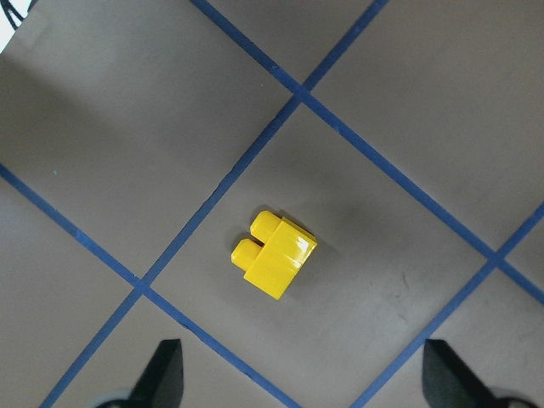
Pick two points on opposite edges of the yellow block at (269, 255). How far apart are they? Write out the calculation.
Real size ≈ 6.3 cm
Edges: (251, 282), (292, 222)
Apparent size = sqrt((292 - 251)^2 + (282 - 222)^2) = 73 px
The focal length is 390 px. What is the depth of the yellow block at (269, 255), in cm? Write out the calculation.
Depth = focal length * real size / apparent size = 390 * 6.3 / 73 = 33.7 cm
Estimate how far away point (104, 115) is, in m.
0.35
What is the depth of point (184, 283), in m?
0.36
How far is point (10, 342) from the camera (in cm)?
37.1
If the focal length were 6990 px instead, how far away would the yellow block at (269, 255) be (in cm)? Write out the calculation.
Depth = focal length * real size / apparent size = 6990 * 6.3 / 73 = 603.2 cm
